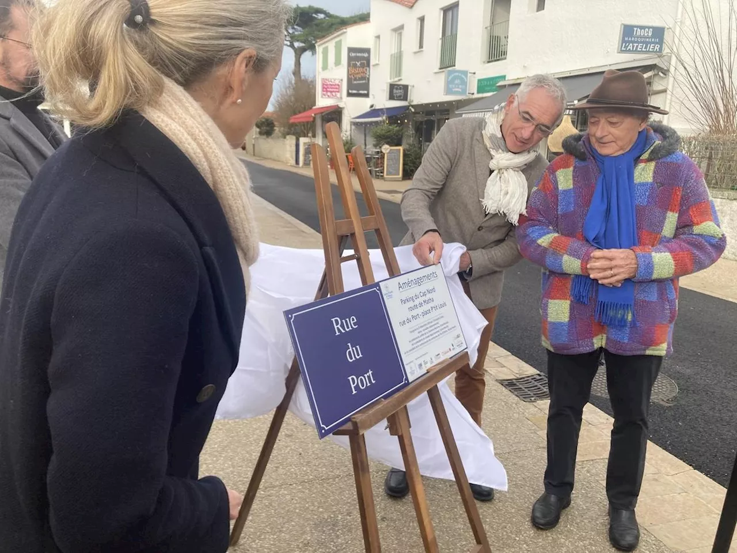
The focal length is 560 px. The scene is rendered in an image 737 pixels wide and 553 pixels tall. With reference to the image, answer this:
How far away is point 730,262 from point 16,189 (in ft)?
32.5

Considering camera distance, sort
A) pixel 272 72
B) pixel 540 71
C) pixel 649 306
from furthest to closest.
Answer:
pixel 540 71, pixel 649 306, pixel 272 72

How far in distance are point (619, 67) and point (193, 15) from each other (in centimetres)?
1341

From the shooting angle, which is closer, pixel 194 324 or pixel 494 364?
pixel 194 324

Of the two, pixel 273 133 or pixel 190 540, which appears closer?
pixel 190 540

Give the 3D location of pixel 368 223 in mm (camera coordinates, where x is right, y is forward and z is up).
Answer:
(1, 2074, 196)

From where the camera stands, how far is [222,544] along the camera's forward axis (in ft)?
3.67

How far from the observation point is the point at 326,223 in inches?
73.4

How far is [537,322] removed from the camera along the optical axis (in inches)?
229

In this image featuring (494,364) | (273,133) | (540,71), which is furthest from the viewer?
(273,133)

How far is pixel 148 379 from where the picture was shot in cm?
86

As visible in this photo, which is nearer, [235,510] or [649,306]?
[235,510]

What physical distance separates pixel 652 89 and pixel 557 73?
3048 mm

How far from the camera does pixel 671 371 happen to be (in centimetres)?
464

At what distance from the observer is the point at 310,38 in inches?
1761

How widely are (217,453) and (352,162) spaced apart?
6.15 ft

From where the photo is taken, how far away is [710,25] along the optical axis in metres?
10.8

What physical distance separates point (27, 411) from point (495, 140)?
2315 millimetres

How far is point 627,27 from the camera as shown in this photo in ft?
36.1

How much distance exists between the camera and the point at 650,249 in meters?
2.33

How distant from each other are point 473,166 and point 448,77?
1673 centimetres

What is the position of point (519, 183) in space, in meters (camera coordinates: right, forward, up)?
(0.72, 2.70, 0.45)

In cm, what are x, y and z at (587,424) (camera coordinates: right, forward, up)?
(139, 359, -94)
